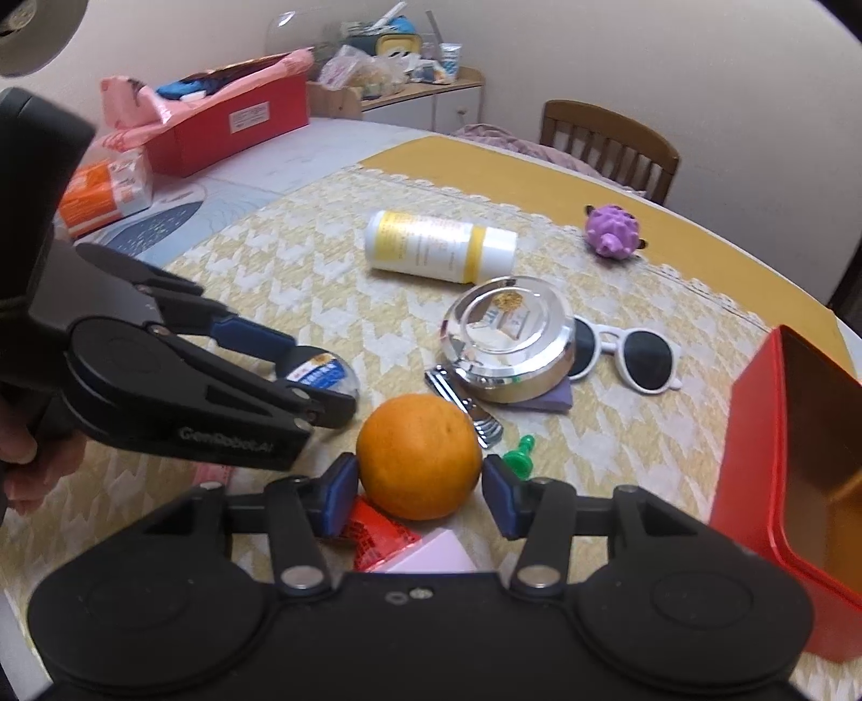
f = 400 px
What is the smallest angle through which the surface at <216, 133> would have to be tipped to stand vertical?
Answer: 4 degrees
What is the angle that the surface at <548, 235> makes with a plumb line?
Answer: 90 degrees
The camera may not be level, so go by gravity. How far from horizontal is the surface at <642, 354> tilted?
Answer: 30 degrees
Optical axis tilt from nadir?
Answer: 44 degrees
